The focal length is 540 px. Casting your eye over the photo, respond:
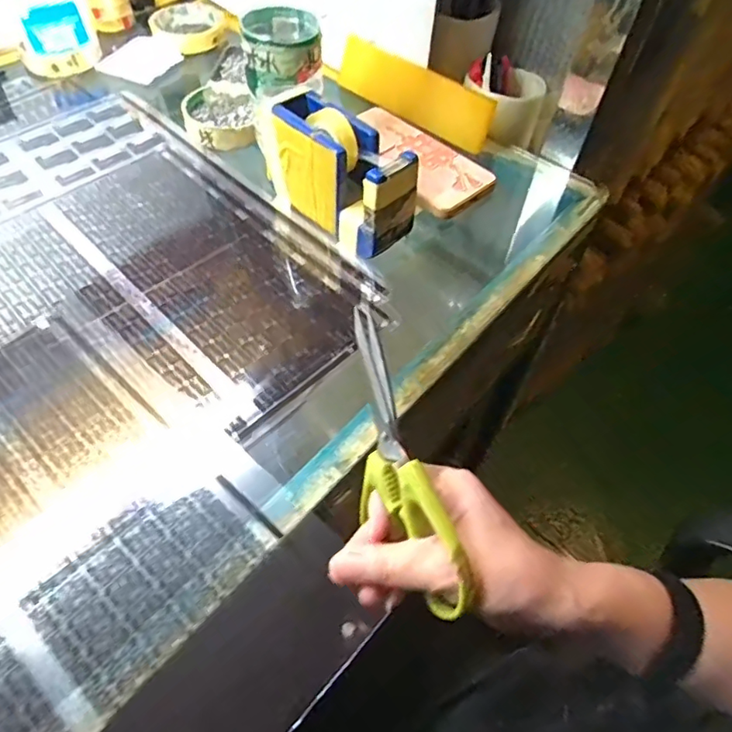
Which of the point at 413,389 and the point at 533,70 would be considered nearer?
the point at 413,389

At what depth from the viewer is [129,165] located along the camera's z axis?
496mm

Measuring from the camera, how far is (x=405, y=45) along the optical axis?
1.792 ft

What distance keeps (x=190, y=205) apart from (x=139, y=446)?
9.16 inches

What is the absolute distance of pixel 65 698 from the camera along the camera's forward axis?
25.9cm

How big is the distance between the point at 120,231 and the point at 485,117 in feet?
1.128

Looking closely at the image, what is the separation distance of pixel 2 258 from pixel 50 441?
0.598 ft

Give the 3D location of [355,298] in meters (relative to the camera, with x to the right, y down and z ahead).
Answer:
(-0.008, -0.050, 0.408)

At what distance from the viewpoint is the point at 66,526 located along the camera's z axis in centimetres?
30.4

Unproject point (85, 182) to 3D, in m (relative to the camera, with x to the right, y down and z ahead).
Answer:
(-0.248, -0.162, 0.480)

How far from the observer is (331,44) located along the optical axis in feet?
2.023

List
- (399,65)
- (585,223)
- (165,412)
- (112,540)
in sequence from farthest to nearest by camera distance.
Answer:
(399,65) > (585,223) > (165,412) > (112,540)

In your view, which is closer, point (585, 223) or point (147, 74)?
point (585, 223)

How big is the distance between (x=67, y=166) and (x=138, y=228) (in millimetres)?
119

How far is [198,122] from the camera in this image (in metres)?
0.525

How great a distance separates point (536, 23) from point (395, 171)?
1.015 ft

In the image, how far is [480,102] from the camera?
51.1cm

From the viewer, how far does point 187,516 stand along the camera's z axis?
1.011 feet

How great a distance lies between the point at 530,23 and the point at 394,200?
0.315m

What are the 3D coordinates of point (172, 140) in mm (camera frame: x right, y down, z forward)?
(-185, -216, 519)

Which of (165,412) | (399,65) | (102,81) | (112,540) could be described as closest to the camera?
(112,540)

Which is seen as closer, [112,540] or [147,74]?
[112,540]

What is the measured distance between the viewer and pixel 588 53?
17.90 inches
